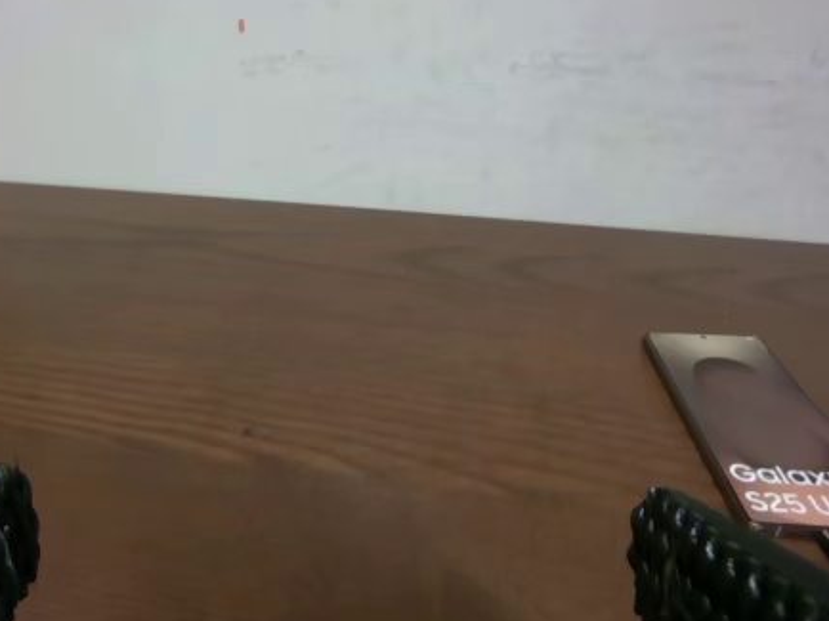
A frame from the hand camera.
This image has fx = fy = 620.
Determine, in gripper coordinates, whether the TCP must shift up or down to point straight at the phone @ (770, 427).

down

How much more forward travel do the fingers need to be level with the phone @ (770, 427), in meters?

~0.208 meters

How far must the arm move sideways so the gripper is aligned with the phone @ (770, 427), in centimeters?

23.8 centimeters to the right

